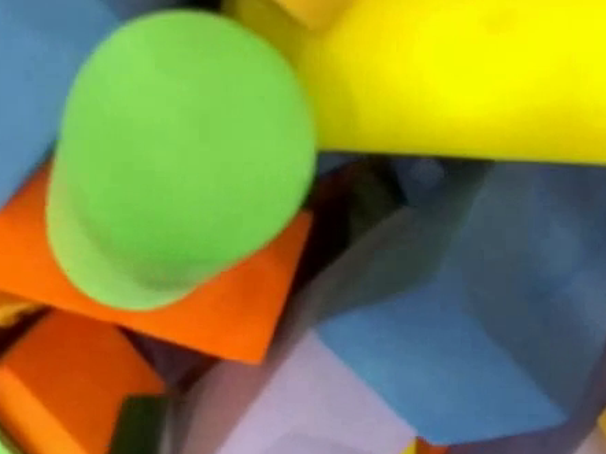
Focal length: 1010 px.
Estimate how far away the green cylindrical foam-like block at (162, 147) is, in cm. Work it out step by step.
Real span ≈ 3.7 cm
Edges: (99, 43), (235, 265)
Span in the image = sqrt((235 - 99)^2 + (265 - 43)^2) = 260 px
Depth = focal length * real span / span in the image = 1010 * 3.7 / 260 = 14.4 cm
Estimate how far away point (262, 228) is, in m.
0.146
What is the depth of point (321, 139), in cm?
17.6
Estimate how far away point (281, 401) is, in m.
0.224
